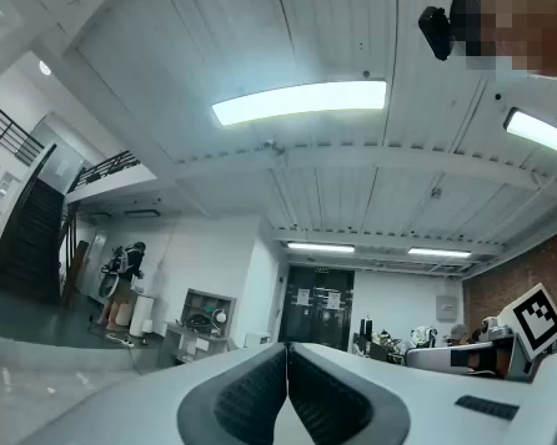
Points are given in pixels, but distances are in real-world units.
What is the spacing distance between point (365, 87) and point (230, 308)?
10.290ft

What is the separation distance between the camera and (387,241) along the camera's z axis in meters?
3.751

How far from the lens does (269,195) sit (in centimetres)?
326.5

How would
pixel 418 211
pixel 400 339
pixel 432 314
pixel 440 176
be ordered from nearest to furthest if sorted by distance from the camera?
pixel 440 176 < pixel 400 339 < pixel 418 211 < pixel 432 314

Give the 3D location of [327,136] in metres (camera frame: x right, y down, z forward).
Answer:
(0.540, -0.978, 2.047)

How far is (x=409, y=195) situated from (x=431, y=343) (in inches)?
101.58

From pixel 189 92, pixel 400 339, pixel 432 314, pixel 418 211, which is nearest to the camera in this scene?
pixel 189 92

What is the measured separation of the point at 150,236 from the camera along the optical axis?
4.296m

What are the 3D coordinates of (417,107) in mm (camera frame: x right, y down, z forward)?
(1294, -1151, 1465)

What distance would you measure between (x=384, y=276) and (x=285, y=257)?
3.084m

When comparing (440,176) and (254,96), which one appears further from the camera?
(440,176)

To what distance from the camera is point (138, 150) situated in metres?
2.233

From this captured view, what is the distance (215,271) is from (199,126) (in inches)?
93.07

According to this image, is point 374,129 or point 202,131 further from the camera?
point 202,131

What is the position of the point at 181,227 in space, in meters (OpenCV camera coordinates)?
(-2.226, 0.069, 4.145)

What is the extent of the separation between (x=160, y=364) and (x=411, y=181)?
4721mm

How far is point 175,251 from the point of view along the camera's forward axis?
3836 mm

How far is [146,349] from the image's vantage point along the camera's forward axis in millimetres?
2144

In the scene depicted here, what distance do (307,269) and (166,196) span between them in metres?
4.492

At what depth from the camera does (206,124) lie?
7.009 feet

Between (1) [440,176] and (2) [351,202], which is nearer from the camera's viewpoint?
(1) [440,176]

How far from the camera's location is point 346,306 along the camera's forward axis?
4996mm

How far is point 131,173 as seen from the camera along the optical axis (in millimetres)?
3284
